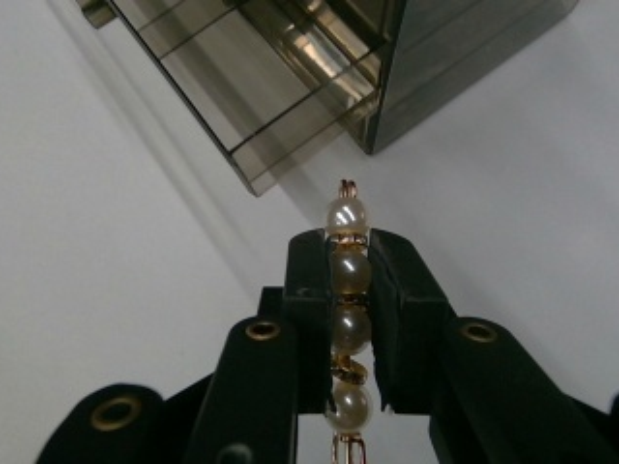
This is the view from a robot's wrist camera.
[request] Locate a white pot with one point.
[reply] Not visible
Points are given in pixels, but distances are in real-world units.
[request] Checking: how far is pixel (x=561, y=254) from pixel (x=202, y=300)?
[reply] 16.0 cm
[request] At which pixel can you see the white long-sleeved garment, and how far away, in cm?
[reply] Not in view
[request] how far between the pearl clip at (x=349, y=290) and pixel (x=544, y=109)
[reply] 17.0 cm
